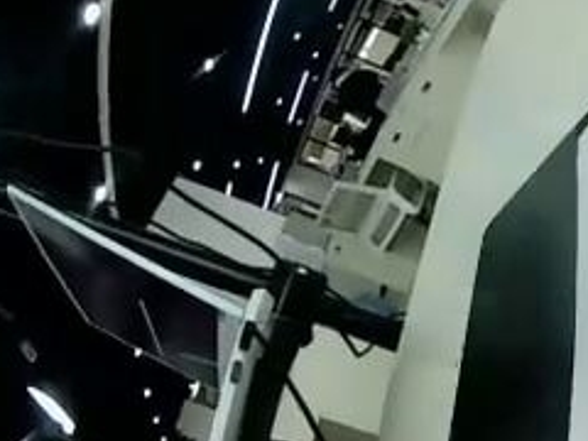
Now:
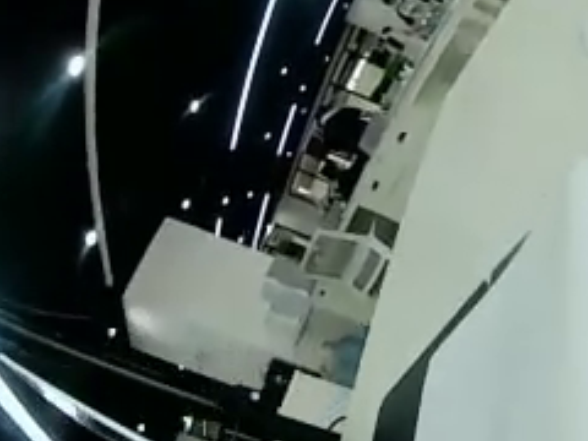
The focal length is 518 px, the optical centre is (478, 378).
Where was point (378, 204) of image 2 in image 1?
[400, 156]
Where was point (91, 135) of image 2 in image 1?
[104, 86]
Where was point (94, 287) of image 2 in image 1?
hidden
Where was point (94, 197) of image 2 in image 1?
[104, 148]
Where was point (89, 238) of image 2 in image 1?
[98, 194]
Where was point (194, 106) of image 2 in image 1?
[208, 64]
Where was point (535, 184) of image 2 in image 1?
out of view
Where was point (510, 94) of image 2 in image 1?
out of view
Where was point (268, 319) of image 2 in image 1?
hidden
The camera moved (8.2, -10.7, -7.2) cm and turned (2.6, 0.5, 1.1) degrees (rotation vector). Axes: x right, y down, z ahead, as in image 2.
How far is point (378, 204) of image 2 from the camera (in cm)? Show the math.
Match in image 1: (400, 156)
Lens distortion: too large to triangulate
Depth ≈ 271.2 cm
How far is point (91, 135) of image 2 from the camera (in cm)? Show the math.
Match in image 1: (104, 86)
Lens distortion: too large to triangulate
Depth ≈ 233.1 cm
